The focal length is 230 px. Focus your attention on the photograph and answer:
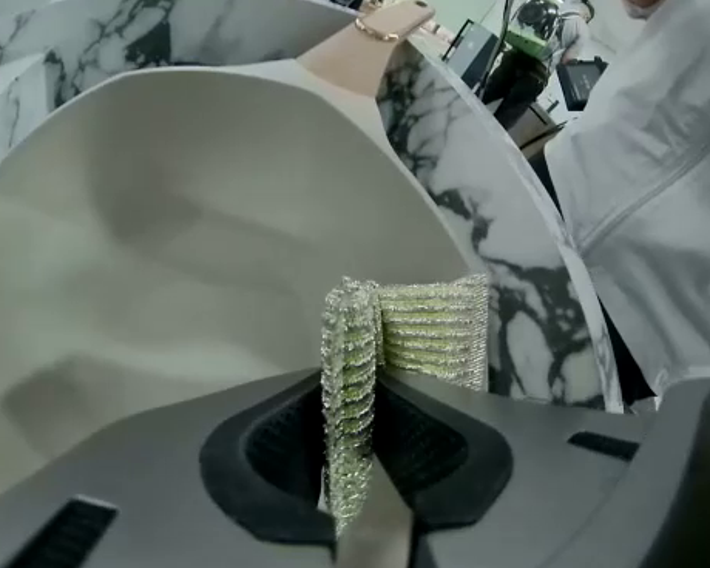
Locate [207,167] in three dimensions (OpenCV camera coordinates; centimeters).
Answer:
(-9.6, -7.4, 12.5)

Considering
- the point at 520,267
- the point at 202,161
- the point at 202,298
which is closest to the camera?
the point at 520,267

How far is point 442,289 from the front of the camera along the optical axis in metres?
0.102

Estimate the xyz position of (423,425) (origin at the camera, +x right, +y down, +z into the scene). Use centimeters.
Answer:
(2.2, 4.6, 7.0)

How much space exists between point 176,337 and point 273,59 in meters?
0.242

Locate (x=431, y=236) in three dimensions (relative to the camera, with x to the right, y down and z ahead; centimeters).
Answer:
(3.8, -2.3, 11.1)

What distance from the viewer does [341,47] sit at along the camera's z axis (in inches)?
3.95

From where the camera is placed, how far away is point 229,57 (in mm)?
132

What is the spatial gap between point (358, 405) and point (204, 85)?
0.177 meters

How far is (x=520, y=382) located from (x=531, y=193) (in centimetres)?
8.4

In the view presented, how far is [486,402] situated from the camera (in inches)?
2.74

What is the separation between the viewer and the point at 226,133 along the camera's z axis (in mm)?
112

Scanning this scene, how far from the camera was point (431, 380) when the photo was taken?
9.0cm

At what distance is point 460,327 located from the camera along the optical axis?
105 mm

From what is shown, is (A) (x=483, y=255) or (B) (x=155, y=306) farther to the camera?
(B) (x=155, y=306)

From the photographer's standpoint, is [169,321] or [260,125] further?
[169,321]

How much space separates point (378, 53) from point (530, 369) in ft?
0.634

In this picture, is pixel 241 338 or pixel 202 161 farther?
pixel 241 338

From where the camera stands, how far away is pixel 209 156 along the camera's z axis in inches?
4.74

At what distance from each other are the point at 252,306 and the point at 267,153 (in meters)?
0.105

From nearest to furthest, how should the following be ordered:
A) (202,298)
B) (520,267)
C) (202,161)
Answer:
(520,267) < (202,161) < (202,298)

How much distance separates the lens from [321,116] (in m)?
0.106

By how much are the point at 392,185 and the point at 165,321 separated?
173 millimetres
